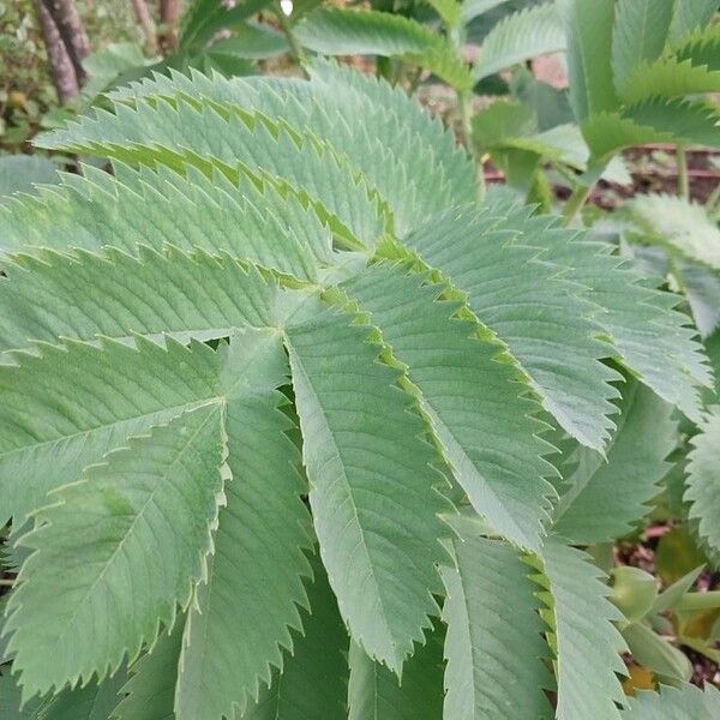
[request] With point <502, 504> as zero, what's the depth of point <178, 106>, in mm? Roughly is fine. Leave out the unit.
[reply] 68
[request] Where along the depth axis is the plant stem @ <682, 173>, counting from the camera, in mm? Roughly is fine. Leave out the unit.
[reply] 819
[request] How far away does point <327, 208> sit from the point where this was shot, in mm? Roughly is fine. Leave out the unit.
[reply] 456
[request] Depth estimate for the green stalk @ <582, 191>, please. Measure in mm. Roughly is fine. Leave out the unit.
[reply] 635
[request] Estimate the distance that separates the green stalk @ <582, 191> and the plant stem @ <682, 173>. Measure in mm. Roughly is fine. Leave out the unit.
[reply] 210
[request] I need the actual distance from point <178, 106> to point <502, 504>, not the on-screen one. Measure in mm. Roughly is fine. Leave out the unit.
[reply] 190
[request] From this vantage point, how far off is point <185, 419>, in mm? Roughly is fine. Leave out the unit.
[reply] 385
